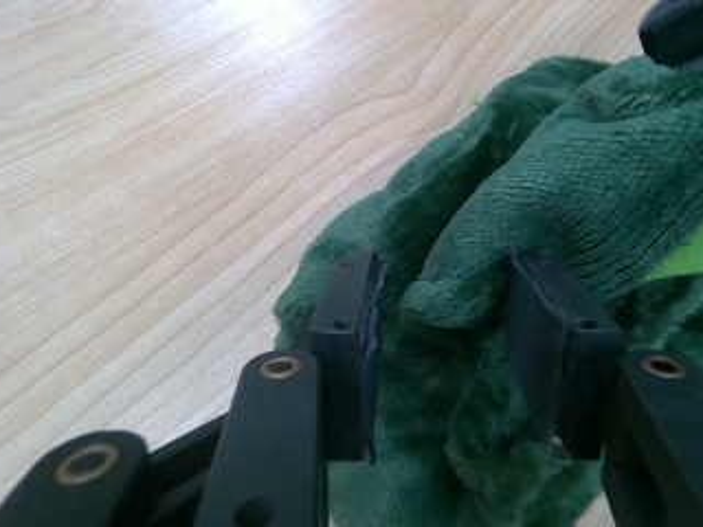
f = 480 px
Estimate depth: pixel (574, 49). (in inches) 9.0 inches.
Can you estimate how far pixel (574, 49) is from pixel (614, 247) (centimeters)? 18.6 centimeters.
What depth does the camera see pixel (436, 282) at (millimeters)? 98 millimeters.
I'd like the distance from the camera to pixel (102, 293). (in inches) 7.1 inches.
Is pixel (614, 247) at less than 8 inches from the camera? Yes.
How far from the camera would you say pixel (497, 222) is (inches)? 3.7 inches.
